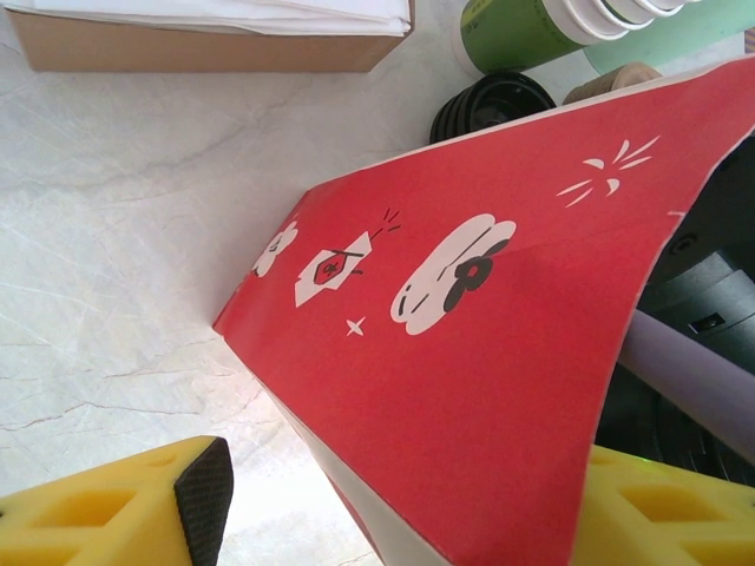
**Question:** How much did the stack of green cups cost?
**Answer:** The photo can't tell me what the green cups cost.

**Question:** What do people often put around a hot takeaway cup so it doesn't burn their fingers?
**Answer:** A cardboard sleeve

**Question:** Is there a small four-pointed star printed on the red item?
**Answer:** Yes, a small pale four-pointed star is printed on it.

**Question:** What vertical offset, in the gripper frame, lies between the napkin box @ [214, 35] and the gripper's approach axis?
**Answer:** up 8.4 centimeters

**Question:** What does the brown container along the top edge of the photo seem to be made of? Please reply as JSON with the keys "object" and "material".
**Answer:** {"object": "brown container", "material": "cardboard"}

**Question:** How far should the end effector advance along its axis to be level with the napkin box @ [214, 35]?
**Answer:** 19.8 centimeters

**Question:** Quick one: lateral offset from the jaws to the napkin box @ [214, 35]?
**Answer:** left 8.0 centimeters

